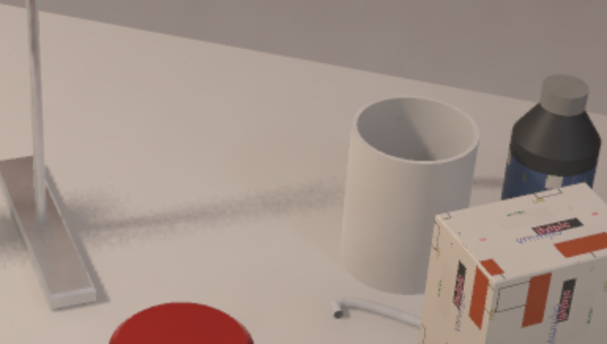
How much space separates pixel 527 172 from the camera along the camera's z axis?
0.994 m

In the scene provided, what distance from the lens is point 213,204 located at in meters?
1.065

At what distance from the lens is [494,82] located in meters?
2.439

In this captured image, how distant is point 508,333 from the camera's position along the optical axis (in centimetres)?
76.1

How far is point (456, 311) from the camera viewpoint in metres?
0.779

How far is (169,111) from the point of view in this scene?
1.163 meters

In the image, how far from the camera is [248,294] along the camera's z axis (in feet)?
3.229
